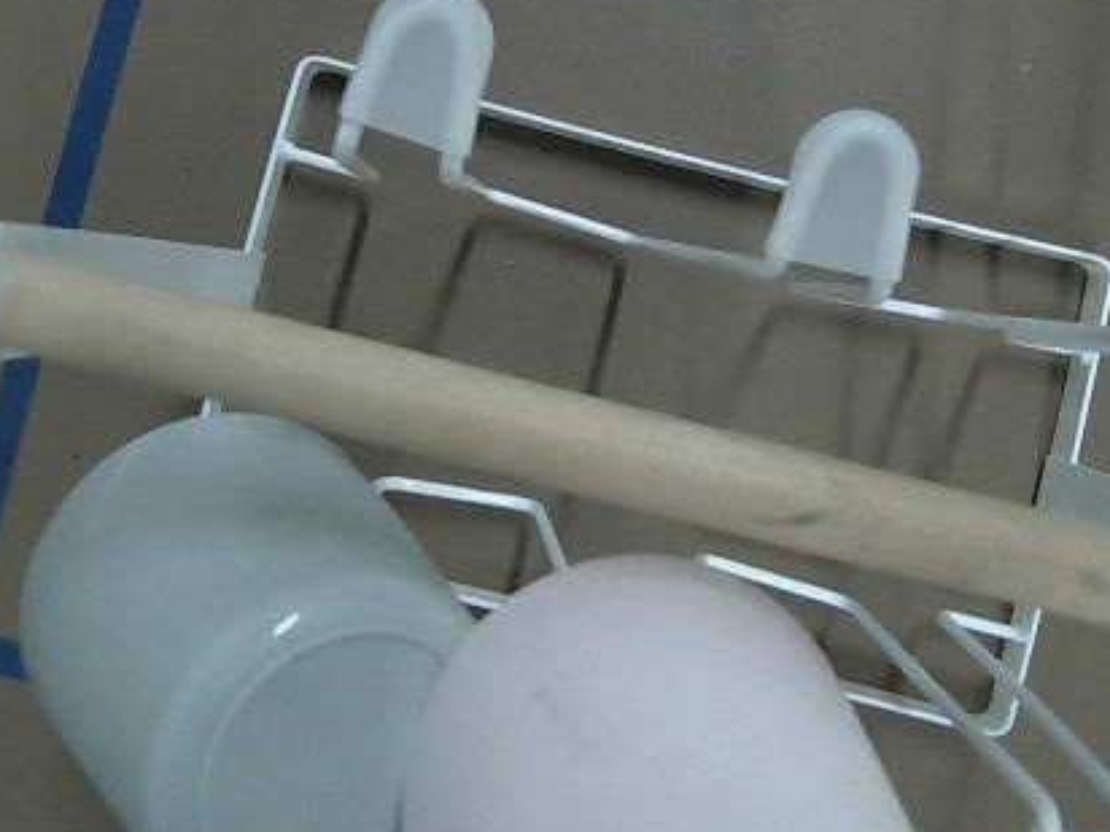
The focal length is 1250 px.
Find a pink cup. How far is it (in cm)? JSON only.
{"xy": [664, 744], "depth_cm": 14.4}
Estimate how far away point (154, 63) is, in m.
0.342
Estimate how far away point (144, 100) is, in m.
0.341
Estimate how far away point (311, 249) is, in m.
0.340
